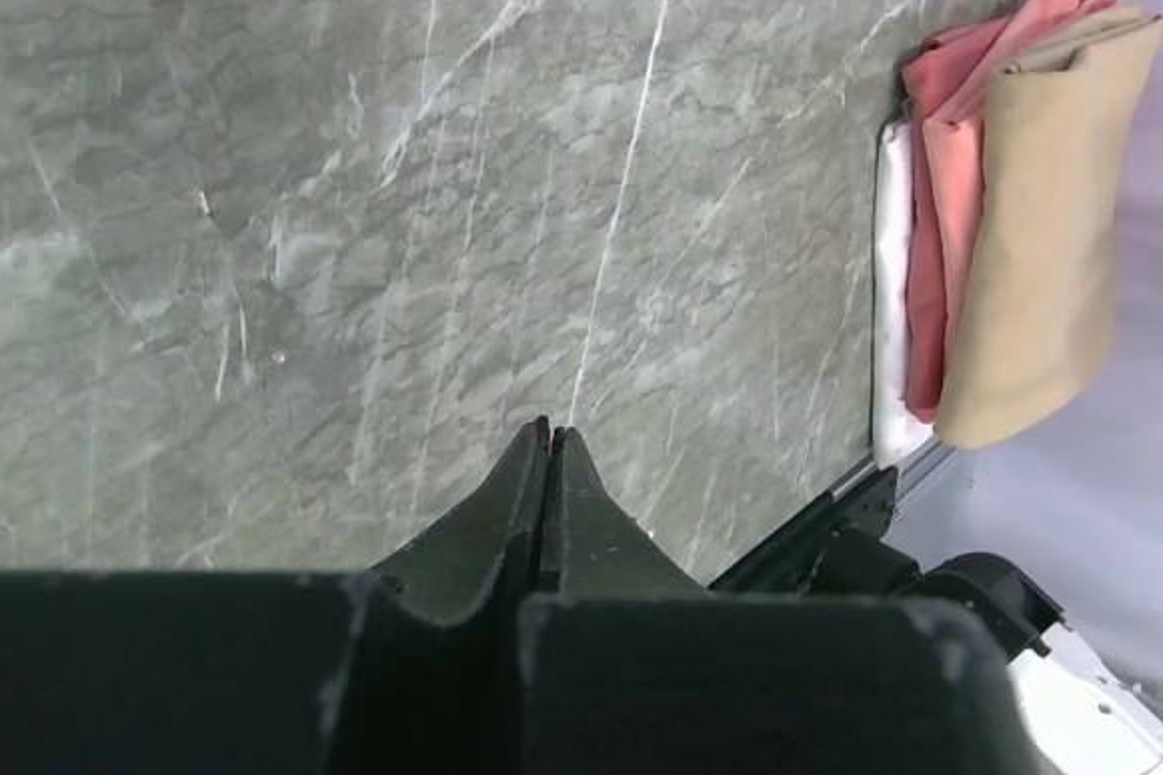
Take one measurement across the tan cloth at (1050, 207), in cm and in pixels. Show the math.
Real size ≈ 26.3 cm
Opposite edges: (1013, 432), (1083, 18)
Apparent size = √((1083 − 1013)² + (432 − 18)²) = 420 px
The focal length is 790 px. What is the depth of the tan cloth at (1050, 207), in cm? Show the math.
Depth = focal length × real size / apparent size = 790 × 26.3 / 420 = 49.5 cm
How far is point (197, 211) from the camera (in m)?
0.227
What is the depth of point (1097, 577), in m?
0.733
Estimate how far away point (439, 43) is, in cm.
26.1
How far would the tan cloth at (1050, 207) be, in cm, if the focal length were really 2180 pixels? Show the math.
Depth = focal length × real size / apparent size = 2180 × 26.3 / 420 = 136.5 cm
